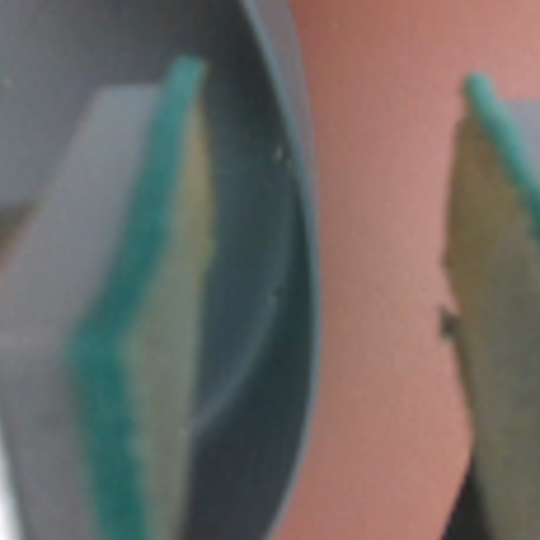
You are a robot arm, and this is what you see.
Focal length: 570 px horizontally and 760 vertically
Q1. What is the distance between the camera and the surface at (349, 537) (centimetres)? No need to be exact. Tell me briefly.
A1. The depth of the surface at (349, 537) is 16 cm.

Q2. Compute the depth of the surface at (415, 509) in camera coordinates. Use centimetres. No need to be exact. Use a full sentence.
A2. The surface at (415, 509) appears at a camera distance of 15 cm.

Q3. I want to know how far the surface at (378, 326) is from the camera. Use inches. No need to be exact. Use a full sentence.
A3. The camera sees the surface at (378, 326) at a depth of 5 in.

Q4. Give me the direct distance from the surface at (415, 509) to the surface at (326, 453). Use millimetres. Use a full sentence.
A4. Between the surface at (415, 509) and the surface at (326, 453), the distance is 29 mm.

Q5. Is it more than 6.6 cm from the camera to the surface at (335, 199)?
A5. yes

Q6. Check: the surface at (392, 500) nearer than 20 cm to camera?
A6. yes

